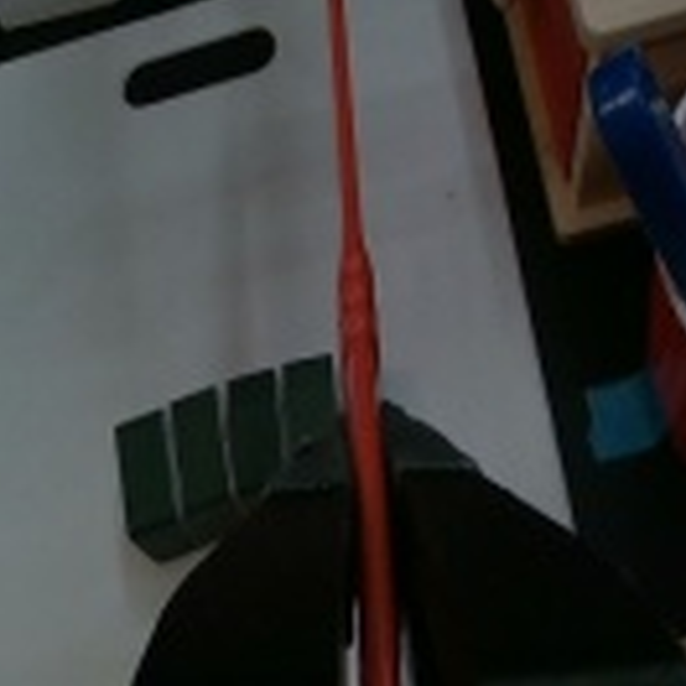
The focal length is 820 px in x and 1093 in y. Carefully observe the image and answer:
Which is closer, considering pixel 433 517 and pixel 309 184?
pixel 433 517

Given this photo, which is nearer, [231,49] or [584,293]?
[584,293]

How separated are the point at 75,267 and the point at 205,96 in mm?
95

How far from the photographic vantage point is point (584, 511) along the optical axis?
328 mm

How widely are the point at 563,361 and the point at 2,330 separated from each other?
26.6 cm

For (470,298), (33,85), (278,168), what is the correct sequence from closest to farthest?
(470,298), (278,168), (33,85)

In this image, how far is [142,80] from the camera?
1.424 feet

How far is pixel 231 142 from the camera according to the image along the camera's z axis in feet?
1.352

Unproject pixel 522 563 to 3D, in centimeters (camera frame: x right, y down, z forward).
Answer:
(1.9, 1.8, 8.8)

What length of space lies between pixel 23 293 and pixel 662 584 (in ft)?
1.010

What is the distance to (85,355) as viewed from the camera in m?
0.383

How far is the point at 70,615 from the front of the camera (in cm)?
34.3

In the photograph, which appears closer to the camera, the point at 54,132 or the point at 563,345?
the point at 563,345

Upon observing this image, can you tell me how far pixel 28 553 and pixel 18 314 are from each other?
93 mm

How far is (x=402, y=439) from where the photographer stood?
12.5cm

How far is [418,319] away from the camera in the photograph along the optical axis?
0.366m

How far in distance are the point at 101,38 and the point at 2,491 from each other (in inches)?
7.71

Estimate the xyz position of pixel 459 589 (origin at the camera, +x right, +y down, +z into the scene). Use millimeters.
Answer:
(12, 19, 85)

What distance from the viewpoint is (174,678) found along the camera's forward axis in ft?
0.242

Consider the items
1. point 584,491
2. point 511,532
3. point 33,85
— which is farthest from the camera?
point 33,85

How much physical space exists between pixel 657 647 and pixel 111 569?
12.04 inches

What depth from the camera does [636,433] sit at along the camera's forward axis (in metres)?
0.336

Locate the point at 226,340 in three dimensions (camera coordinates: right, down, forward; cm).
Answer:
(-5.4, -0.1, 37.5)
